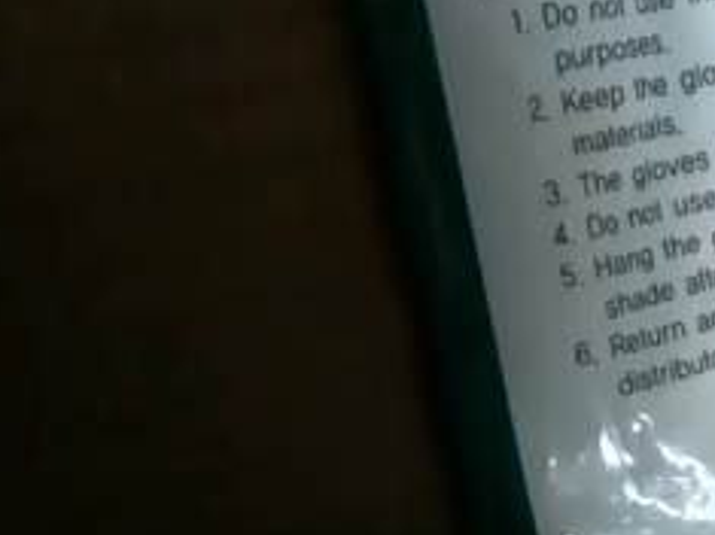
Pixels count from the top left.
Determine whether point 22,366 is positioned at a distance of less than 18 centimetres from the camera.
Answer: Yes
Determine whether point 108,86 is positioned at a distance of less than 20 centimetres from the camera.
Answer: Yes
Determine whether point 251,110 is positioned at a distance of less than 3.9 centimetres from the camera.
Answer: No
